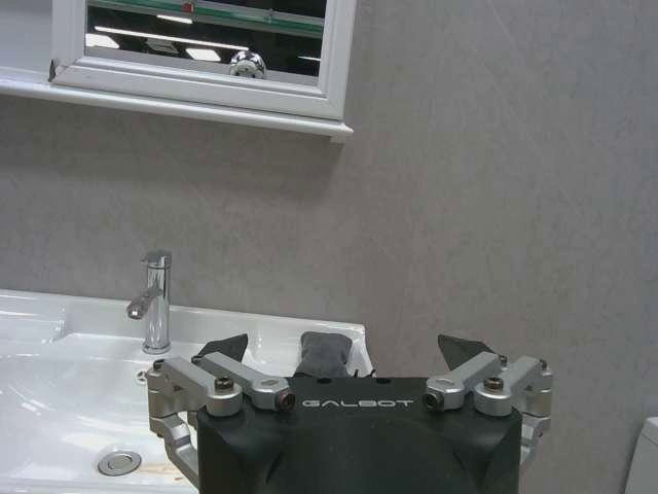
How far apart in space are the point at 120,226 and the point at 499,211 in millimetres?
764

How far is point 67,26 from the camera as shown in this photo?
0.627 m

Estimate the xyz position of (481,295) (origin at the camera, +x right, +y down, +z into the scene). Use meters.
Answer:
(0.336, 0.099, 0.851)

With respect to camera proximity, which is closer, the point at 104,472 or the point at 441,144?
the point at 104,472

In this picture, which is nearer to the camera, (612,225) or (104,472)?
(104,472)

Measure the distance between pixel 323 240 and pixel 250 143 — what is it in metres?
0.238

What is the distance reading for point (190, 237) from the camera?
0.797 metres

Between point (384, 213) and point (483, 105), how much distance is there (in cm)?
28.8

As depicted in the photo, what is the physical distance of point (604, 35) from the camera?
0.772 metres

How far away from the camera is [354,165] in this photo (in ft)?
2.602

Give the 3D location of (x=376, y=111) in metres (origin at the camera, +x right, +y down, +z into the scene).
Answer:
(0.102, -0.268, 0.778)

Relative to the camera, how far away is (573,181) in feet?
2.673

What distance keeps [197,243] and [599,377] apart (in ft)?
3.032

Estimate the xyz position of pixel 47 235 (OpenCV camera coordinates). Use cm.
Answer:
(-54.5, -2.8, 78.0)

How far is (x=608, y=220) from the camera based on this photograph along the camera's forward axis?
0.830 metres

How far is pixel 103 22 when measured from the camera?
0.663 m

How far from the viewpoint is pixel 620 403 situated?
89.6 centimetres

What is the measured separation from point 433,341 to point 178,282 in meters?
0.550

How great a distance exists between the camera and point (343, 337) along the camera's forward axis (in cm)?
78.5

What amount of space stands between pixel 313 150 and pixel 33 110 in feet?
1.742
